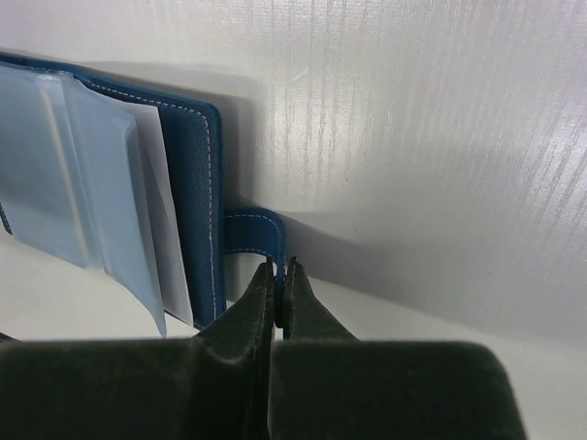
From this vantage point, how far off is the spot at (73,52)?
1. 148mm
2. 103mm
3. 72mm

1.

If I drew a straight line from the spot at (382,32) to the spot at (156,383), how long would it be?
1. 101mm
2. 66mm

1.

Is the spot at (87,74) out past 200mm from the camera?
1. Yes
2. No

2.

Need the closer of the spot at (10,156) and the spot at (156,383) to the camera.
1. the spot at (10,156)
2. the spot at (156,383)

2.

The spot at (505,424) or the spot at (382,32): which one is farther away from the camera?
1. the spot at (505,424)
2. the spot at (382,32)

2.

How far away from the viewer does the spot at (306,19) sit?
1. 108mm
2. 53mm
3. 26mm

1.

